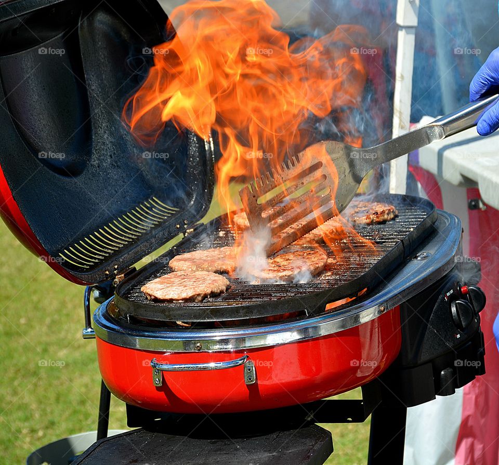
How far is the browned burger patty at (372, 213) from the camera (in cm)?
282.4
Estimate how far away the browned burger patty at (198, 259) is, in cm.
248.2
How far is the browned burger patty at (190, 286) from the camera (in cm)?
215.0
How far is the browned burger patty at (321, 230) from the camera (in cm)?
269.5
